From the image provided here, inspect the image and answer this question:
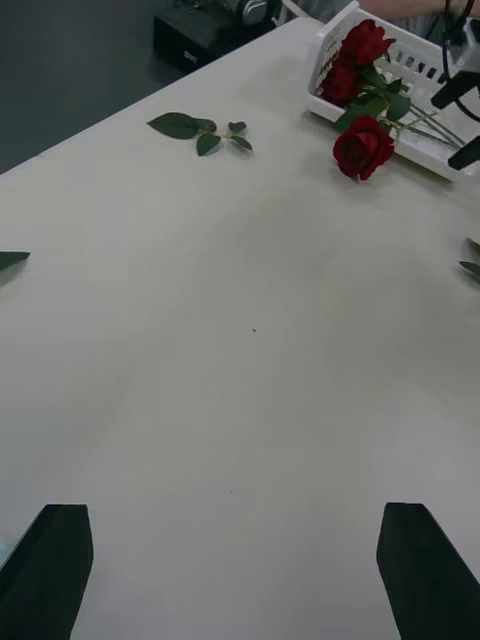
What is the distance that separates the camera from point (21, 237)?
42.4 cm

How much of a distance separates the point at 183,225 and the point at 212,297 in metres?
0.113

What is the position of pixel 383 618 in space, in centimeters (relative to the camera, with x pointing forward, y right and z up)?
(30.8, 11.6, -23.7)

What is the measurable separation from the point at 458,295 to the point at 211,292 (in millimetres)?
350

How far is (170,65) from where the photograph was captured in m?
2.190

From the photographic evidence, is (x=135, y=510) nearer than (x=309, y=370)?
Yes

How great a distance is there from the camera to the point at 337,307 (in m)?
0.476

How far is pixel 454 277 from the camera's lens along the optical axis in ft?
1.839

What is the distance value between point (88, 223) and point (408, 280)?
1.373ft

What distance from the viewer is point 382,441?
392 mm

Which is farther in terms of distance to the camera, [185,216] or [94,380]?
[185,216]

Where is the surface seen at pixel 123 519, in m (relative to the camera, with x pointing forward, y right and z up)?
(0.304, -0.089, -0.156)

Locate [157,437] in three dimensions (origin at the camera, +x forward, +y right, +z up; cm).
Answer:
(34.4, -7.0, -10.3)

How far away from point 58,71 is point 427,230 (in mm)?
2075

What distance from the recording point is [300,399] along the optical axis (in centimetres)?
39.6

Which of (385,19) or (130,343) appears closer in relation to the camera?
(130,343)

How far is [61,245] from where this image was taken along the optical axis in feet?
1.414

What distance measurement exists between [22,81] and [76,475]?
213.7 cm

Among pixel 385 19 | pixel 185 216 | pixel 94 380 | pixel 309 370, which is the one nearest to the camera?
pixel 94 380

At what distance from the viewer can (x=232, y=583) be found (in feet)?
0.976

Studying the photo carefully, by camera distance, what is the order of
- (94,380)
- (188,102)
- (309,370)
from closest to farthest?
(94,380), (309,370), (188,102)

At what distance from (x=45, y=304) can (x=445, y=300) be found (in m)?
0.493

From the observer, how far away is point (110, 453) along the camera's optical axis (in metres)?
0.328
